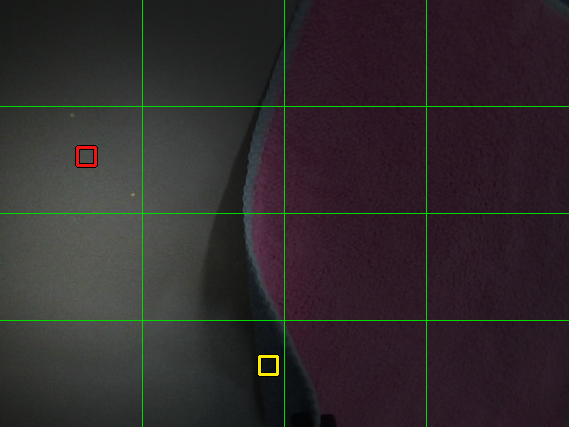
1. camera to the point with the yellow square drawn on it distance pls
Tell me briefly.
Maybe 18.7 centimetres.
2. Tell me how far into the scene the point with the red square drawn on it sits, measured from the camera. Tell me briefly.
15.7 centimetres from the camera.
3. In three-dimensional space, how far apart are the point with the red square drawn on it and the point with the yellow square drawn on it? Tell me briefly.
That's roughly 11.0 centimetres.
